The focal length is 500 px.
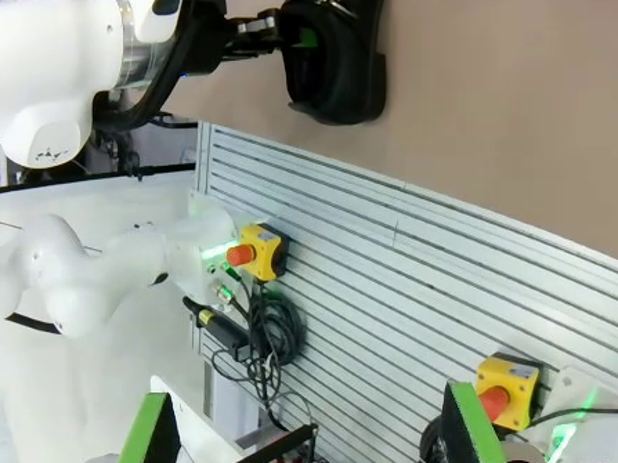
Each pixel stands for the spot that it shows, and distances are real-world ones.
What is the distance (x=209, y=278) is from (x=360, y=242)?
0.337 meters

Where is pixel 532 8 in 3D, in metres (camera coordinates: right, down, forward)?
(0.204, -0.205, 0.398)

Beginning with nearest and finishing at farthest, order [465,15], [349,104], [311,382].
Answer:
[465,15]
[349,104]
[311,382]

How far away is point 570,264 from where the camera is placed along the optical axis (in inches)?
21.50

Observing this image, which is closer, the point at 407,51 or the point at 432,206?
the point at 407,51

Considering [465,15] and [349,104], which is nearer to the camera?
[465,15]

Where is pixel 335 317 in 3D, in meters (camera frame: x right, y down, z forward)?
(0.045, 0.146, 0.847)

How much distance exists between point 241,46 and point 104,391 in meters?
2.045

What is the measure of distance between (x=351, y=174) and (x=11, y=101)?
0.524 metres

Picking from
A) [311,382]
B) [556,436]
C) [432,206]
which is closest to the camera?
[556,436]

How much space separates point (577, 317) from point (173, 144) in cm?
230.3

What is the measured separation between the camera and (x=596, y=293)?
525 mm

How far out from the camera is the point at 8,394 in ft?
5.811

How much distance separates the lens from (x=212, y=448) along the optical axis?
1047mm

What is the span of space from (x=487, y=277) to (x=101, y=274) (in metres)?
0.602

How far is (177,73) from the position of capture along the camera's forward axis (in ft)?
1.327

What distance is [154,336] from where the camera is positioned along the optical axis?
2161 mm

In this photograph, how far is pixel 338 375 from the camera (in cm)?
86.3

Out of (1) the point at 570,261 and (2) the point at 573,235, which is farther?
(1) the point at 570,261

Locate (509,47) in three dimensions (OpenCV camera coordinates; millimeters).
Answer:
(187, -173, 423)

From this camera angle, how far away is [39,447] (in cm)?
192.7

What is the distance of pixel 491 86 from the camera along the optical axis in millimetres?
445

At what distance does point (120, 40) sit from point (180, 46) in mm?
52
